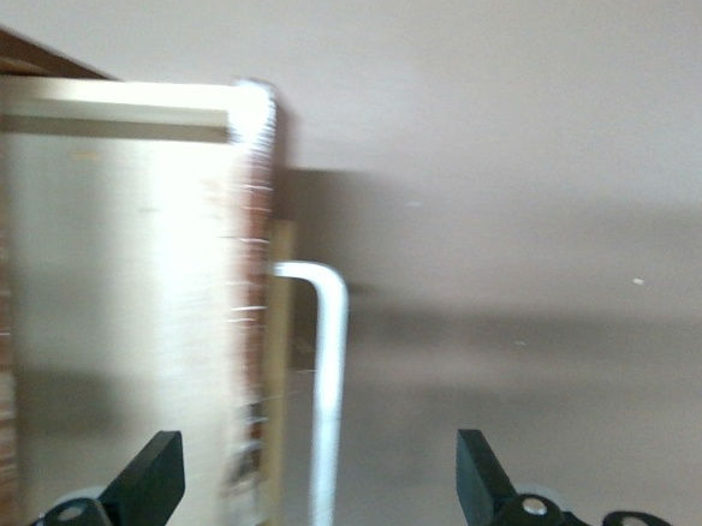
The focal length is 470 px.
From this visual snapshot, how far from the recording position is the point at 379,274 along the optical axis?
38.4 cm

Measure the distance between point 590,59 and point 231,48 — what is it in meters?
0.278

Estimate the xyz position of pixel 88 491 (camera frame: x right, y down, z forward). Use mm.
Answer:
(-141, 123, 246)

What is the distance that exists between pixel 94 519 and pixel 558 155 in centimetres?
36.6

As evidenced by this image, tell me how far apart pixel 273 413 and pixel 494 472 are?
14.7cm

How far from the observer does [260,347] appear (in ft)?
0.698

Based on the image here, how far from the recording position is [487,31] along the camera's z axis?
0.355m

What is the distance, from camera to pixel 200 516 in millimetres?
258

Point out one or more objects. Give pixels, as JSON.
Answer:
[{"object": "handle", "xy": [322, 399]}]

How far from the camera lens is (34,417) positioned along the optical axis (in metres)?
0.233

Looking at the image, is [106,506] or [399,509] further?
[399,509]

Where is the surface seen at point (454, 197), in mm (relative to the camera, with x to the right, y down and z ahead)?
(83, -52, 371)

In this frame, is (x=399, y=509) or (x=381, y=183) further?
(x=399, y=509)

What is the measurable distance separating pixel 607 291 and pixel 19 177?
15.56 inches

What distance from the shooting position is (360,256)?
1.260 feet

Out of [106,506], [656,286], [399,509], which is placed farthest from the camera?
[399,509]

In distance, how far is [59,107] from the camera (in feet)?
0.691

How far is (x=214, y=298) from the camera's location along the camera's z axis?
9.86 inches
